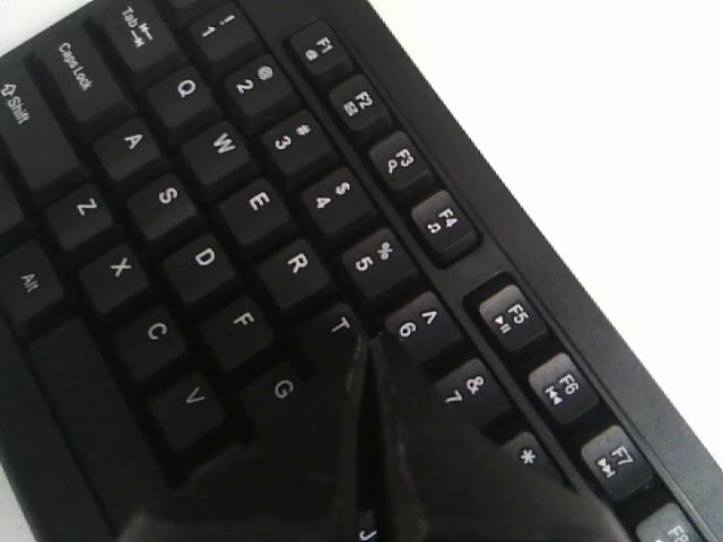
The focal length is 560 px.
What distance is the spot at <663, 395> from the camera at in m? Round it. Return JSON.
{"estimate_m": 0.13}
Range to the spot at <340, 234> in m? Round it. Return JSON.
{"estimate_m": 0.14}
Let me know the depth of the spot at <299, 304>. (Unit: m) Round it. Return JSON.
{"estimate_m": 0.14}
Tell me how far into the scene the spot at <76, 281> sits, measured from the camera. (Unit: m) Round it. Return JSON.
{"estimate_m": 0.14}
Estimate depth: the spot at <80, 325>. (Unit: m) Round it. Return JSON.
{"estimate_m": 0.14}
